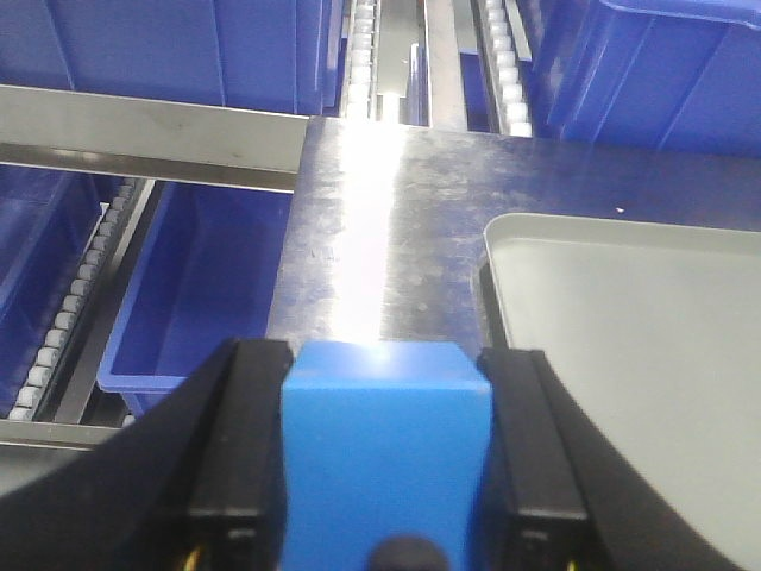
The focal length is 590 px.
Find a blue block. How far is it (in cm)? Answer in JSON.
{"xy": [387, 441], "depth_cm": 9.6}
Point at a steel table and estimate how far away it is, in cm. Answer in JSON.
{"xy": [381, 238], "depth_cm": 41.9}
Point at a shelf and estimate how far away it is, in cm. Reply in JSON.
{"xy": [156, 136], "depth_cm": 59.0}
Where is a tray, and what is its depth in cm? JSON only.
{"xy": [642, 345], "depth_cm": 35.6}
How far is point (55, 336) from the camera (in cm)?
106.1
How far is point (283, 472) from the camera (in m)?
0.09
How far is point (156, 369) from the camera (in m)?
1.00
